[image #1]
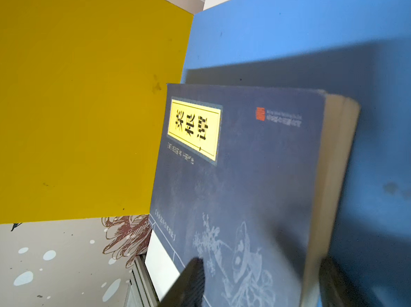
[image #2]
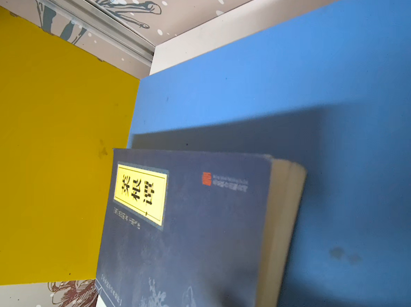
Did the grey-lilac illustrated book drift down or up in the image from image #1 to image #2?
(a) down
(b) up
a
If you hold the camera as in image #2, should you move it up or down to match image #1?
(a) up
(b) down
b
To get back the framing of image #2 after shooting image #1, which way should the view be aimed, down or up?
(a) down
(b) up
b
